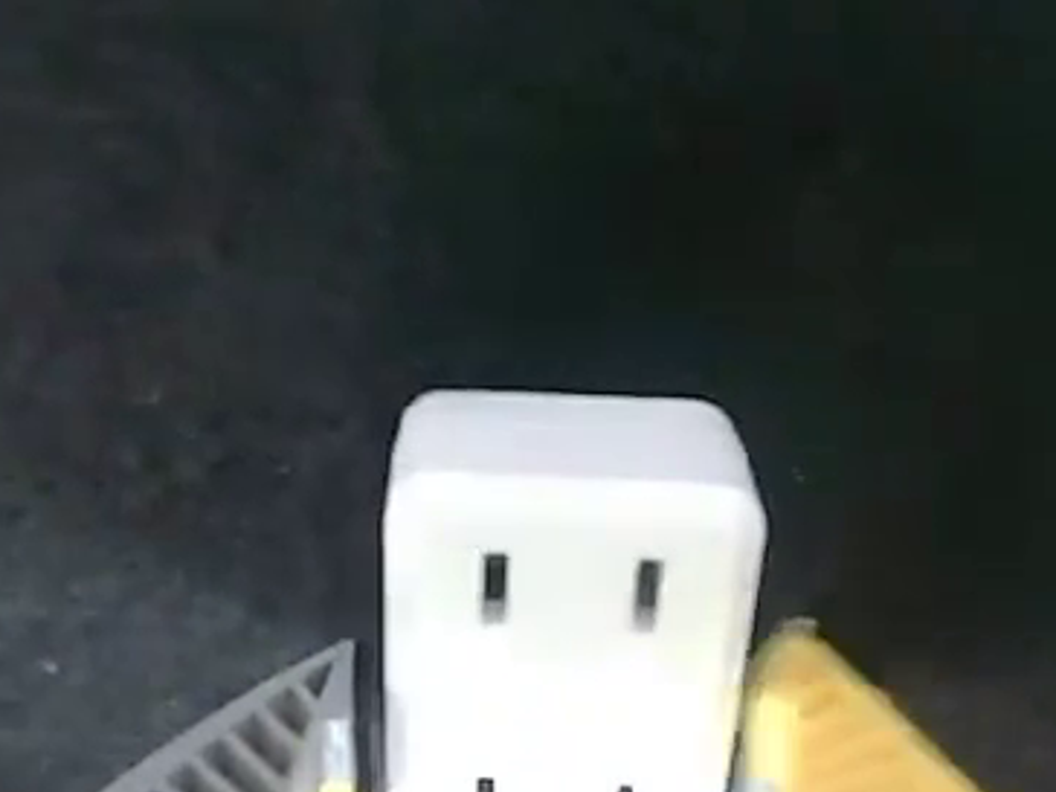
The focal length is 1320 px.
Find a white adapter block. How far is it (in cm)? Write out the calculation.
Position in the image: (572, 541)
Edge pixels: (383, 671), (737, 686)
Apparent span = √((737 - 383)² + (686 - 671)²) = 354 px
Physical span ≈ 2.9 cm
Distance = focal length · physical span / apparent span = 1320 · 2.9 / 354 = 10.8 cm
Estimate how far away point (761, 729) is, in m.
0.115
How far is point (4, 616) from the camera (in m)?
0.132
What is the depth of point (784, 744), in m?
0.113
